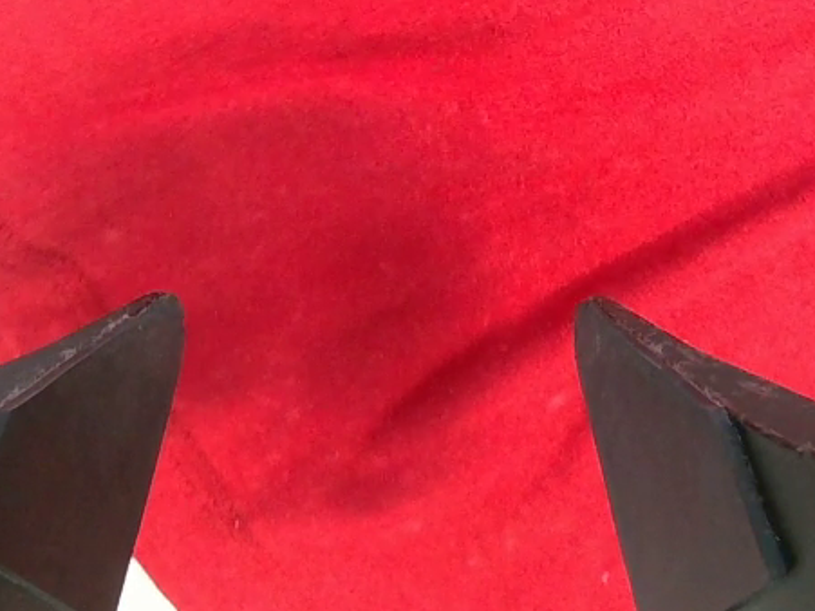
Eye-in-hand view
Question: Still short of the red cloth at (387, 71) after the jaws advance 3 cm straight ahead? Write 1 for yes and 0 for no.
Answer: 1

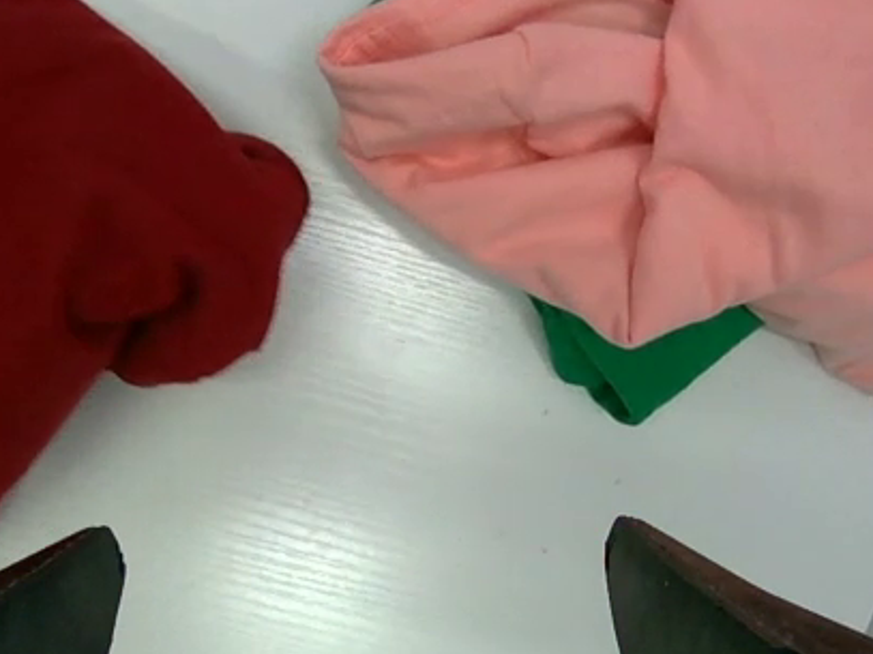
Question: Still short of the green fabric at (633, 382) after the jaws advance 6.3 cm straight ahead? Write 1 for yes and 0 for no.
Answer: 1

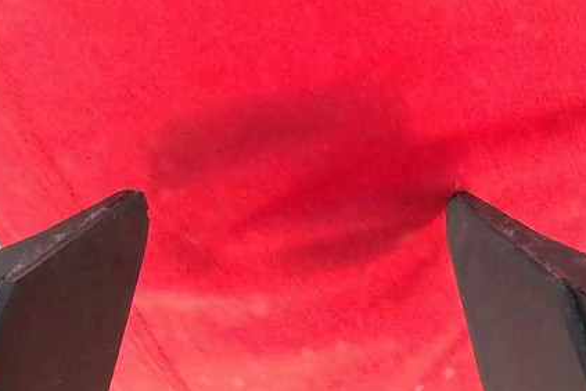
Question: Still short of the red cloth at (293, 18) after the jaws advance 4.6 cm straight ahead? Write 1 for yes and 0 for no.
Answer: 0

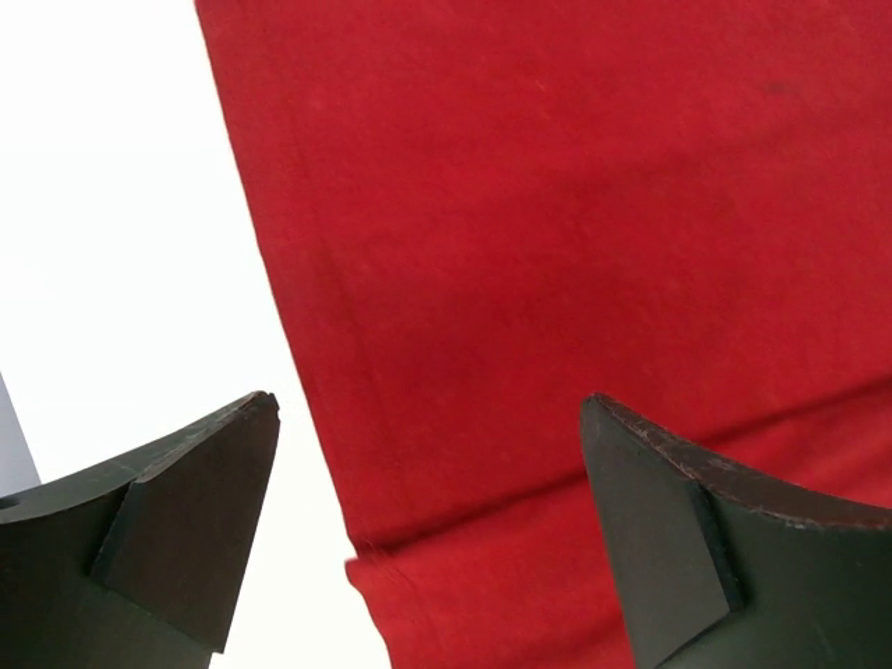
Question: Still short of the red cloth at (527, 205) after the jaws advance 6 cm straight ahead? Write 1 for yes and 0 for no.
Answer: 1

